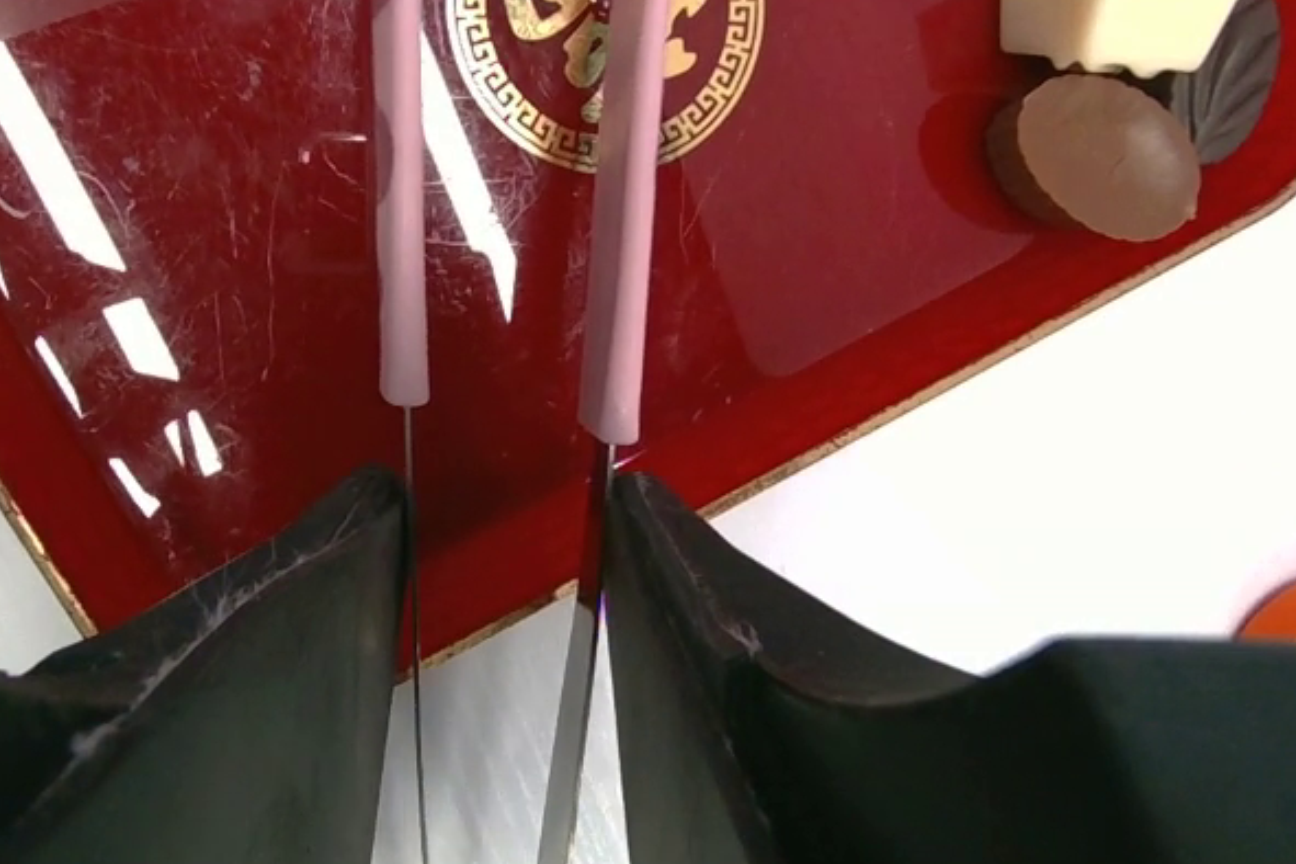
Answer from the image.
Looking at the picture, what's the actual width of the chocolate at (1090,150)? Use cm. Around 2.5 centimetres, I'd say.
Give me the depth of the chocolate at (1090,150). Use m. The depth is 0.161 metres.
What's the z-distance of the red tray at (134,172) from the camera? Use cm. It's about 15.0 centimetres away.
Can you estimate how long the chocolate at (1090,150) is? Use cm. close to 3.6 centimetres
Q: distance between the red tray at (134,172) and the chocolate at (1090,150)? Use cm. About 16.0 centimetres, straight-line.
